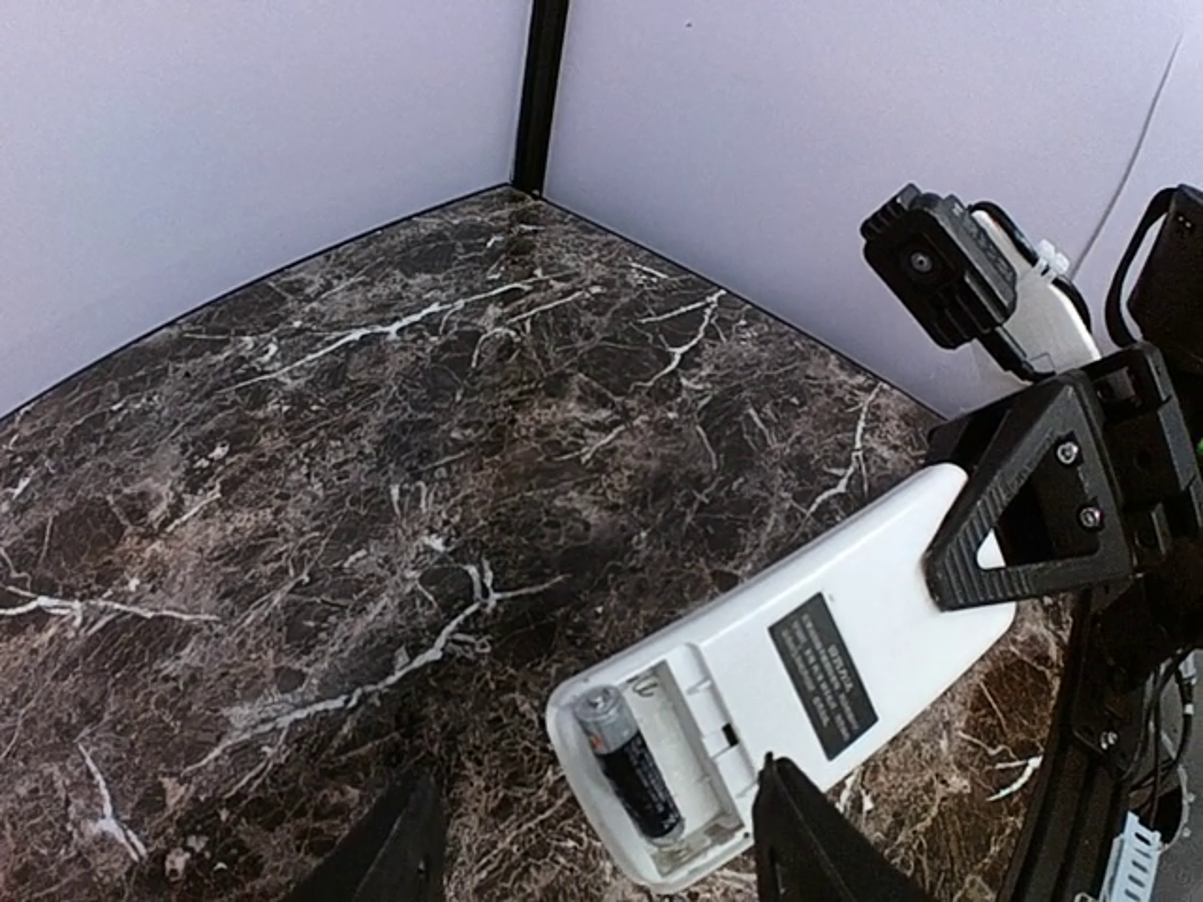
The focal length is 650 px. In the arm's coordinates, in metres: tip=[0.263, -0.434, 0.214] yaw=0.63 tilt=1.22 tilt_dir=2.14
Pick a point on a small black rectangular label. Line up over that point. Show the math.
Small black rectangular label: at (812, 649)
Where the gripper would land: below the image
Gap right in the image ≈ 0.052 m
Gap up in the image ≈ 0.038 m
Image right, in the arm's axes = (cos(yaw), sin(yaw)) = (cos(0.63), sin(0.63)) = (0.808, 0.589)
Image up, in the arm's axes = (-sin(yaw), cos(yaw)) = (-0.589, 0.808)
Move = gap right * image right + gap up * image up = 0.052 * (0.808, 0.589) + 0.038 * (-0.589, 0.808) = (0.020, 0.061) m
Goal = tip + move = (0.263, -0.434) + (0.020, 0.061) = (0.283, -0.373) m
Distance to move = sqrt(0.020^2 + 0.061^2) = 0.064 m
Lined up to begin with (within 0.02 m)? 0.064 >= 0.02, so no
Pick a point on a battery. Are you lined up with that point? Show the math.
Battery: at (604, 715)
Where the gripper would land: below the image
Gap right in the image ≈ 0.004 m
Gap up in the image ≈ 0.021 m
Image right, in the arm's axes = (cos(yaw), sin(yaw)) = (cos(0.63), sin(0.63)) = (0.808, 0.589)
Image up, in the arm's axes = (-sin(yaw), cos(yaw)) = (-0.589, 0.808)
Move = gap right * image right + gap up * image up = 0.004 * (0.808, 0.589) + 0.021 * (-0.589, 0.808) = (-0.009, 0.019) m
Goal = tip + move = (0.263, -0.434) + (-0.009, 0.019) = (0.254, -0.415) m
Distance to move = sqrt((-0.009)^2 + 0.019^2) = 0.021 m
Lined up (within 0.02 m)? 0.021 >= 0.02, so no
